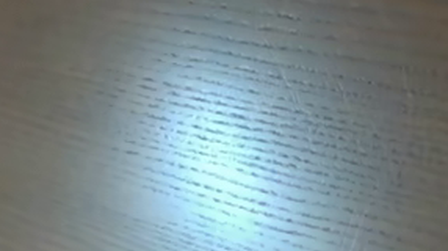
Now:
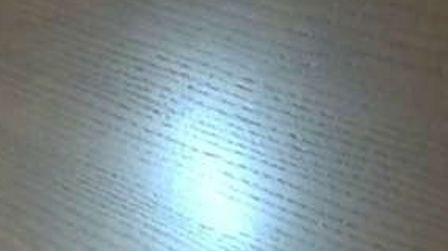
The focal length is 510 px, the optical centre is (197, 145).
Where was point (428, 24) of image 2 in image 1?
[289, 7]
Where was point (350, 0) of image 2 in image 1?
out of view
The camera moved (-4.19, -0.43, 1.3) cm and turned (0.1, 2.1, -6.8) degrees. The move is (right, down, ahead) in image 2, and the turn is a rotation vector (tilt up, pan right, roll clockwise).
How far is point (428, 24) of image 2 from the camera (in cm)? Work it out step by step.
Match in image 1: (289, 7)
Lens distortion: small
Without the rotation = (289, 7) rotated by (-0.1, -2.1, 6.8) degrees = (285, 20)
Disparity in x = 285 - 428 = -143 px
Pixels from centre = 285 - 197 = 88 px
Depth = (focal length * move right - pixels from centre * move ahead) / disparity = (510 * (-4.19) - 88 * 1.3) / (-143) = (-2136.9 - 114.4) / (-143) = -2251.3 / (-143) = 15.7 cm
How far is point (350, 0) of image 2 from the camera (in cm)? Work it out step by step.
Match in image 1: out of view, so can't triangulate
Depth: about 16.2 cm
